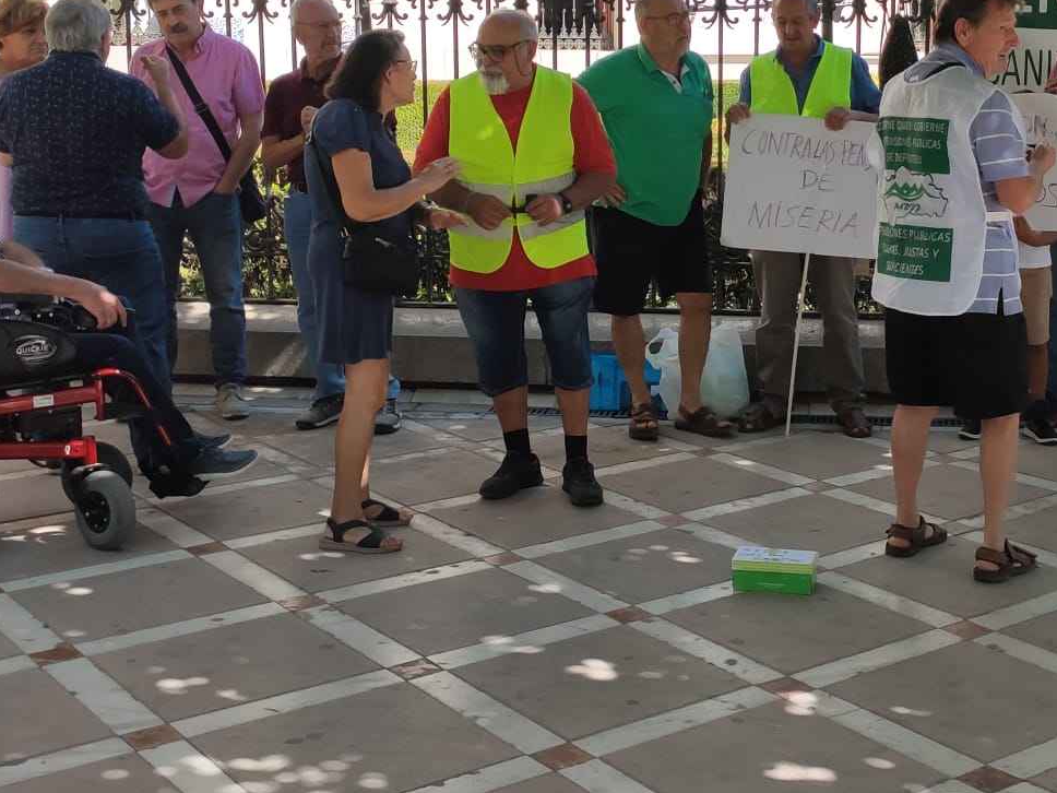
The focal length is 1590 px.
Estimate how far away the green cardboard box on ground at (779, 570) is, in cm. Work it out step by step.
Opposite edges: (730, 567), (817, 572)
Real size ~ 28.1 cm
Size in the image = sqrt((817 - 730)**2 + (572 - 567)**2) = 87 px
Depth = focal length * real size / size in the image = 1590 * 28.1 / 87 = 513.6 cm
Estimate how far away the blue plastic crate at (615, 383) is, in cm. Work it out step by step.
Opposite edges: (589, 405), (665, 405)
Real size ~ 37.1 cm
Size in the image = 665 - 589 = 76 px
Depth = focal length * real size / size in the image = 1590 * 37.1 / 76 = 776.2 cm
